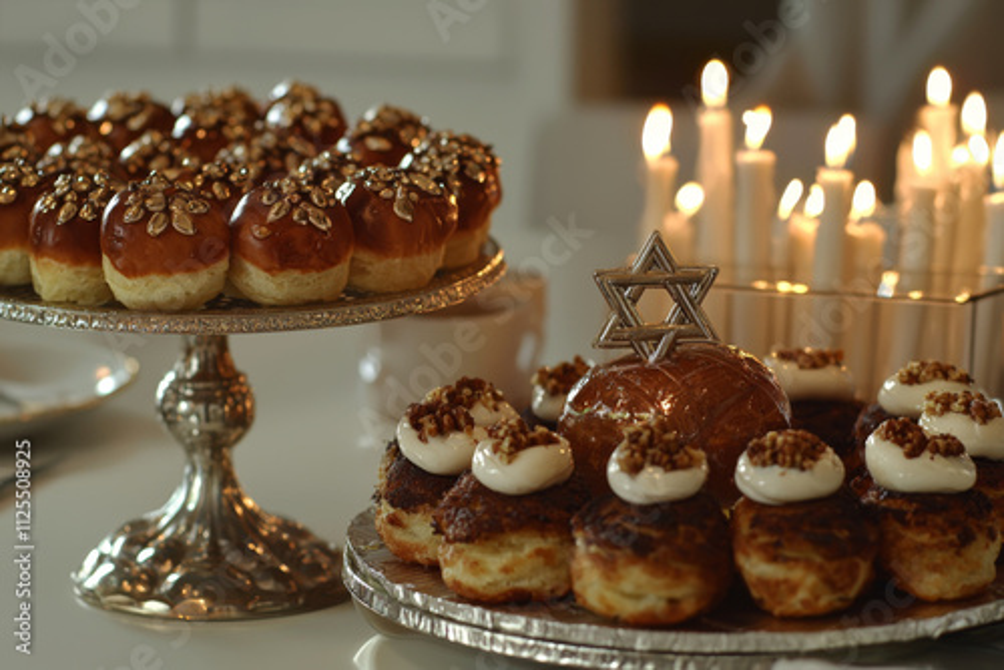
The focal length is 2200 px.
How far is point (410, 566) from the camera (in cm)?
91.0
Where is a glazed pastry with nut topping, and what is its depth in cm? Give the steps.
Pixel: (653, 534)
Opposite edges: (643, 624), (663, 418)
Size in the image = √((663 − 643)² + (624 − 418)²) = 207 px
Actual size ≈ 8.0 cm
Depth = focal length × actual size / size in the image = 2200 × 8.0 / 207 = 85.0 cm
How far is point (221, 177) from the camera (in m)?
1.000
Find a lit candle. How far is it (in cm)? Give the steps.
Pixel: (715, 169)
Opposite edges: (713, 61), (723, 275)
Size in the image = √((723 − 713)² + (275 − 61)²) = 214 px
Actual size ≈ 13.2 cm
Depth = focal length × actual size / size in the image = 2200 × 13.2 / 214 = 135.7 cm
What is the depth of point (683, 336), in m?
0.945
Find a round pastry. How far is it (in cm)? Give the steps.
Pixel: (681, 396)
Opposite edges: (561, 418), (786, 398)
Size in the image = √((786 − 561)² + (418 − 398)²) = 226 px
Actual size ≈ 9.5 cm
Depth = focal length × actual size / size in the image = 2200 × 9.5 / 226 = 92.5 cm
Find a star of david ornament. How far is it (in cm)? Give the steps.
Pixel: (663, 279)
Opposite edges: (593, 344), (713, 265)
Size in the image = √((713 − 593)² + (344 − 265)²) = 144 px
Actual size ≈ 6.2 cm
Depth = focal length × actual size / size in the image = 2200 × 6.2 / 144 = 94.7 cm
